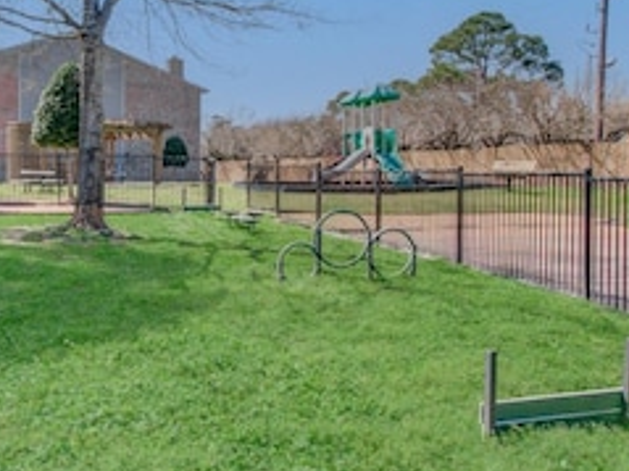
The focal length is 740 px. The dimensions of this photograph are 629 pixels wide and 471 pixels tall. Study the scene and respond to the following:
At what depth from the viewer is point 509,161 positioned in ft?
88.8

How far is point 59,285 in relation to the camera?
6811mm

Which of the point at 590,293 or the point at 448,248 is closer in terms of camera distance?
the point at 590,293

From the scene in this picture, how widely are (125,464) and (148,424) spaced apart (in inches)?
18.6

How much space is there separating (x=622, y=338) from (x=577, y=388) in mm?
1395

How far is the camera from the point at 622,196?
712 cm

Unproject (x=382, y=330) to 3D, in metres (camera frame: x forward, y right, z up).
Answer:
(5.65, 0.46, -0.67)

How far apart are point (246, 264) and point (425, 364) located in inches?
142

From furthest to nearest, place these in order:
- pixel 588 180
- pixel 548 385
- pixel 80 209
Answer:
pixel 80 209, pixel 588 180, pixel 548 385

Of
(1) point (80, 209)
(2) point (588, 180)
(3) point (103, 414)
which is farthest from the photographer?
(1) point (80, 209)

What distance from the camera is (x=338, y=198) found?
20510 millimetres

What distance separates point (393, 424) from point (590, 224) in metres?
4.37

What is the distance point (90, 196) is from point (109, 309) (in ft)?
15.8

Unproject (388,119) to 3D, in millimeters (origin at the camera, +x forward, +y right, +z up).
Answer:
(32934, 3073, 5206)

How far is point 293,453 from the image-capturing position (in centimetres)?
354

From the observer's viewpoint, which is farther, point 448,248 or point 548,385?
point 448,248

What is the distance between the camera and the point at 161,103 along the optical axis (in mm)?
37306

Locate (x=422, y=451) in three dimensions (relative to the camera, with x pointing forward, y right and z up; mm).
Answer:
(3667, 467, -976)

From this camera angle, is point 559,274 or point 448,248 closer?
point 559,274

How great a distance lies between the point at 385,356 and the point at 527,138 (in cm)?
2494

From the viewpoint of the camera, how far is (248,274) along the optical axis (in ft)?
24.8

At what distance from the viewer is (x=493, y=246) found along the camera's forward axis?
31.3ft

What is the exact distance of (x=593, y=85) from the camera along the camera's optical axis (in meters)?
27.5
